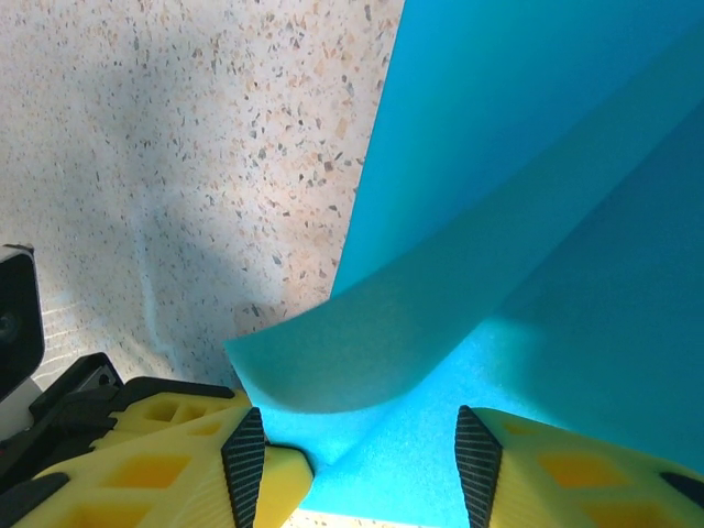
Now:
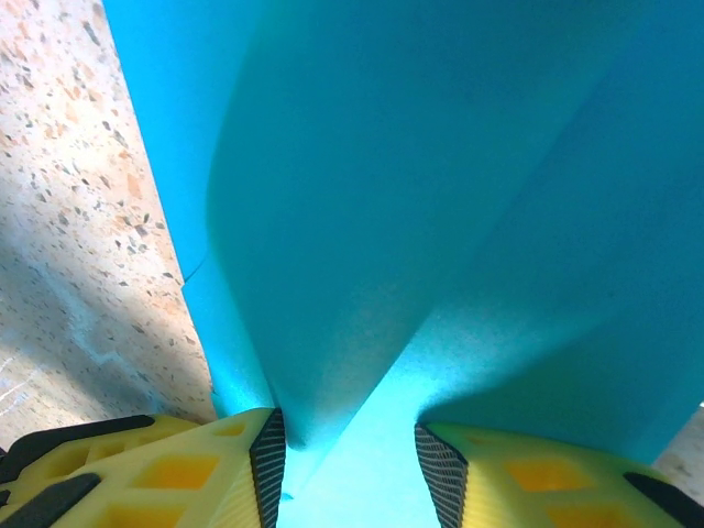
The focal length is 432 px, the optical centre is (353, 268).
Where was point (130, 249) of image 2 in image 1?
[309, 182]
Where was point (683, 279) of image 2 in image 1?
out of view
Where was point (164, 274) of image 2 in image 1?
[330, 207]
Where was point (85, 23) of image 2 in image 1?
[366, 6]
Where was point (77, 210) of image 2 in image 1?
[279, 146]
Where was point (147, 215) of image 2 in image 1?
[341, 153]
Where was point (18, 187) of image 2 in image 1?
[238, 124]
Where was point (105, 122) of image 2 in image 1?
[344, 76]
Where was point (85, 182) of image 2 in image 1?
[300, 122]
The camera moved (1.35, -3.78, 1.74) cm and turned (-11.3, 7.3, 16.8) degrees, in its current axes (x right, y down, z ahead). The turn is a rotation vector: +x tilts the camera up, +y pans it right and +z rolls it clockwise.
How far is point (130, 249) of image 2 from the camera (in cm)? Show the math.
In image 1: (309, 182)
Lens distortion: small
With the camera's turn undone = (309, 182) rotated by (11.3, -7.3, -16.8) degrees = (210, 113)
Disparity in y = 113 - 249 = -136 px
Pixels from centre = 113 - 268 = -155 px
Depth = (focal length × move down - pixels from centre × move ahead) / disparity = (432 × (-3.78) - (-155) × 1.74) / (-136) = (-1632.96 - (-269.7)) / (-136) = -1363.26 / (-136) = 10.0 cm
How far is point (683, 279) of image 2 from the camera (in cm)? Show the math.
In image 1: out of view, so can't triangulate
Depth ≈ 5.1 cm
